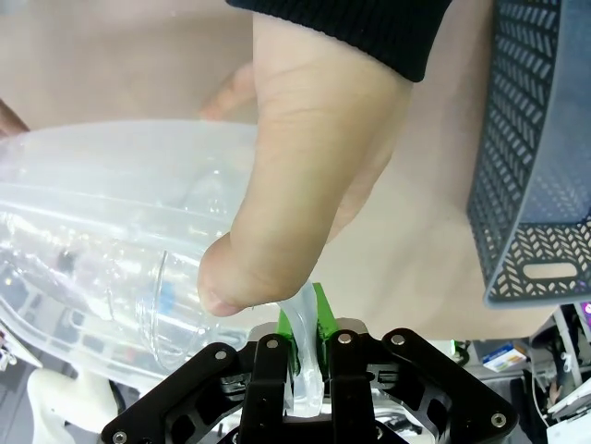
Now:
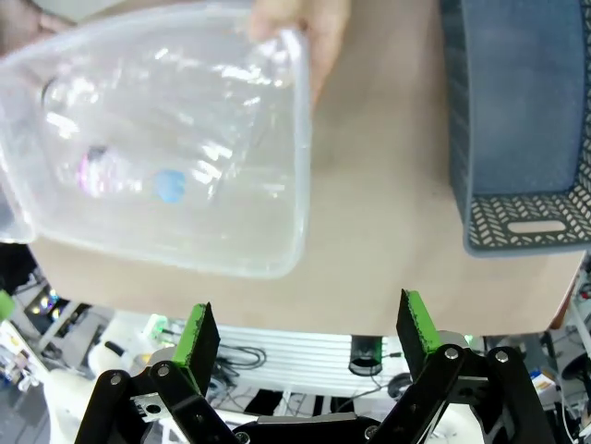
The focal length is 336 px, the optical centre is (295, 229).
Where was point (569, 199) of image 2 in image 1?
[581, 234]
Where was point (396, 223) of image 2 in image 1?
[403, 246]
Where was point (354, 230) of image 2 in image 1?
[356, 251]
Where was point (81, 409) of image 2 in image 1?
[67, 410]
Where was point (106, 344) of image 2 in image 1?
[85, 340]
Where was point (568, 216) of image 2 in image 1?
[580, 258]
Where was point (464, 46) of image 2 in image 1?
[540, 105]
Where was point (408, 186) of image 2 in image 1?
[422, 212]
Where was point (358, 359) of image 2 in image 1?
hidden
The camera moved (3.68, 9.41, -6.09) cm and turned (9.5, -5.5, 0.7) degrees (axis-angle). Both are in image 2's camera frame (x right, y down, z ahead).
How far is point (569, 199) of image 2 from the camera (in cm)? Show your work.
Same point in image 1: (581, 234)
Lens distortion: too large to triangulate
Estimated depth: about 34.9 cm
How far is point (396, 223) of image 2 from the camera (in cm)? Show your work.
Same point in image 1: (403, 246)
Lens distortion: small
Corrected for the turn = (403, 246) rotated by (-9.5, 5.5, -0.7) degrees = (443, 303)
Disparity in y = 303 - 223 = 80 px
Pixels from centre = 303 - 229 = 74 px
Depth = (focal length * move down - pixels from centre * move ahead) / disparity = (336 * 9.41 - 74 * (-6.09)) / 80 = (3161.76 - (-450.66)) / 80 = 3612.42 / 80 = 45.2 cm
